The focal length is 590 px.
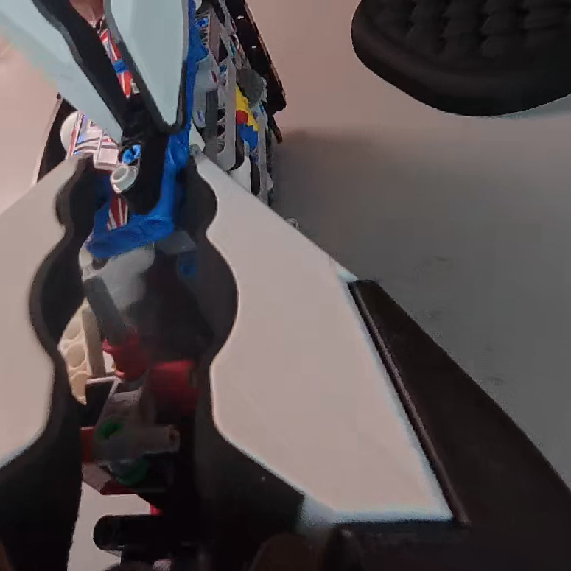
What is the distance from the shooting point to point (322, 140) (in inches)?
11.86

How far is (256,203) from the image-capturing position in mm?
118

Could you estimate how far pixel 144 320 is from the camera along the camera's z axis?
0.426 feet

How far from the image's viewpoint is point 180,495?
121mm

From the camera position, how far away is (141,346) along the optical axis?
0.13 meters

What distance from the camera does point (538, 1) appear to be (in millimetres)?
288

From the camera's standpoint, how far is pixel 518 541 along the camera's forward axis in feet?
0.23

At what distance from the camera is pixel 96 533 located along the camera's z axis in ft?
0.41

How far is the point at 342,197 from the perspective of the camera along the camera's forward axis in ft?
0.92
